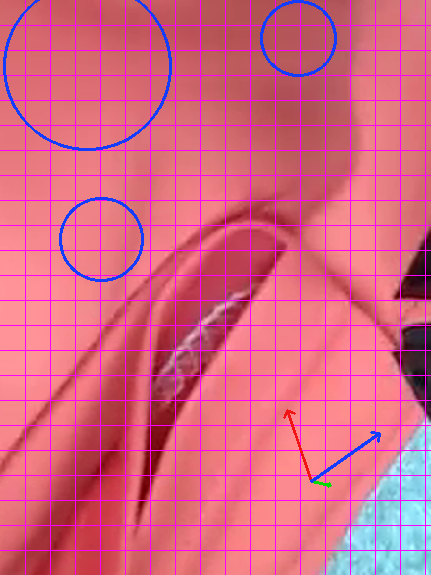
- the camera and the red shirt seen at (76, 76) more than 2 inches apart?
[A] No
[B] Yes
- B
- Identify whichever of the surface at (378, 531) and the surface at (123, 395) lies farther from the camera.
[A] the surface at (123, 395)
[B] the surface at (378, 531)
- B
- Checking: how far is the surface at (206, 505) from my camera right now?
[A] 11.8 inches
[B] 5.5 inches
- B
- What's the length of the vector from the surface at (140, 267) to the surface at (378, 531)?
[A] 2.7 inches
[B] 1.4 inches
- A
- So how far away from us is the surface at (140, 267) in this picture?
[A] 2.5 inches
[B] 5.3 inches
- B
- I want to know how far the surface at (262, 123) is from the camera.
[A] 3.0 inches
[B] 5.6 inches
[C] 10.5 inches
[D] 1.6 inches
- B
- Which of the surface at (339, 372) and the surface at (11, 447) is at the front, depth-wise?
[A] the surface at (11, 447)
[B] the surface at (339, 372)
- A
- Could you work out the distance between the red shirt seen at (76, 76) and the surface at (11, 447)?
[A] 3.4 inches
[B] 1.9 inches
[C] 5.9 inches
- B
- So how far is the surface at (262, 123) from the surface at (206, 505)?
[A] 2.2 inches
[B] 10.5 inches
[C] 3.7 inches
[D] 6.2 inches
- A
